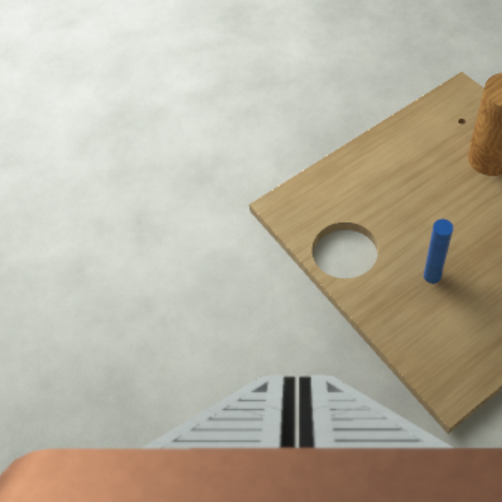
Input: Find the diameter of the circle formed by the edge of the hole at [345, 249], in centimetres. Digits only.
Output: 4.5
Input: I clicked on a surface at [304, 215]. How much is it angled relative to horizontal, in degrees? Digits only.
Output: 0
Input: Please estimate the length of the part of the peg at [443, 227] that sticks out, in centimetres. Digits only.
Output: 5.7
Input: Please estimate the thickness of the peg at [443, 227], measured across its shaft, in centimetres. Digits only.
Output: 1.2
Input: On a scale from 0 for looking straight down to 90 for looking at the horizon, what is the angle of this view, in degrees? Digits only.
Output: 33
